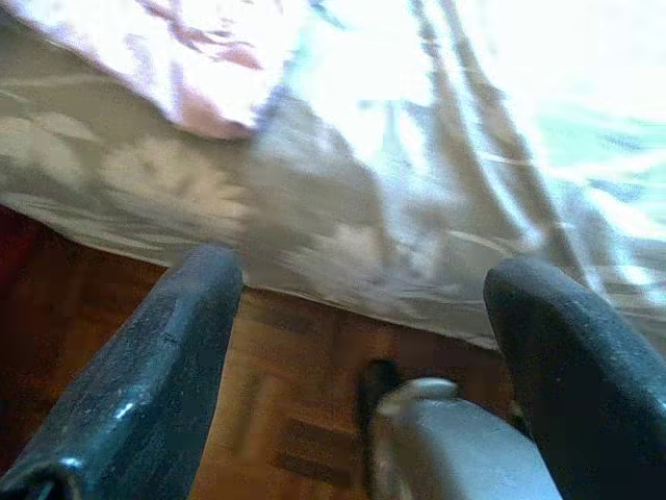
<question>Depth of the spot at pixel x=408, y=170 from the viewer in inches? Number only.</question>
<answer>10.5</answer>
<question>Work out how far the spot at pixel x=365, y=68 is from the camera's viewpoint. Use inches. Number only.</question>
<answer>10.5</answer>
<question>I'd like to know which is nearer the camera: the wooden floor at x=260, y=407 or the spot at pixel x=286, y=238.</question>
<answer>spot at pixel x=286, y=238</answer>
